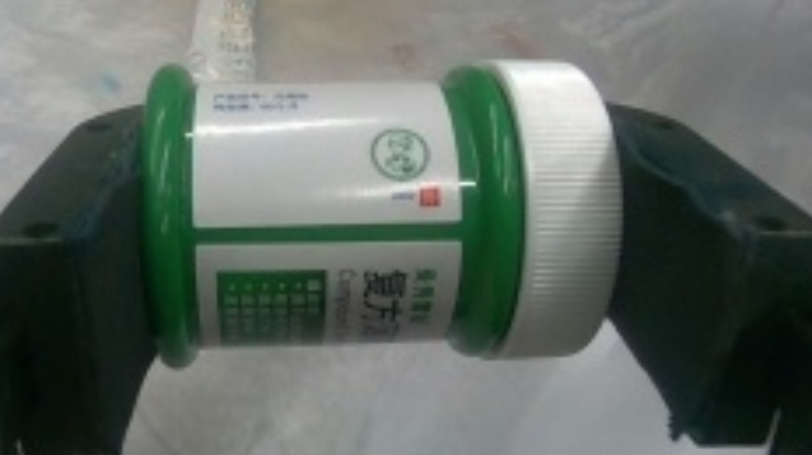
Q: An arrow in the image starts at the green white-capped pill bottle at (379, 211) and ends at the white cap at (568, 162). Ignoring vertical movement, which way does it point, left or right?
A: Right.
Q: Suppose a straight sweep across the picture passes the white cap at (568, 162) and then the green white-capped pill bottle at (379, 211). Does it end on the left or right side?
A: Left.
